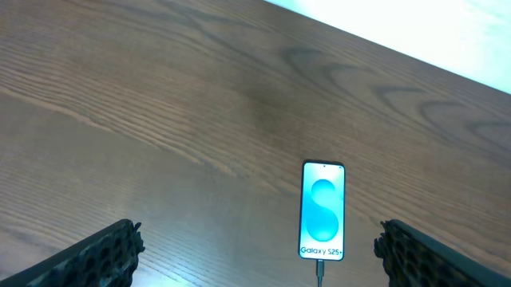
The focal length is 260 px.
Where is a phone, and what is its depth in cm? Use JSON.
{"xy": [323, 174], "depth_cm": 44.6}
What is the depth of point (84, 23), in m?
0.470
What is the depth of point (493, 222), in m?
0.469
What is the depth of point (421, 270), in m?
0.071
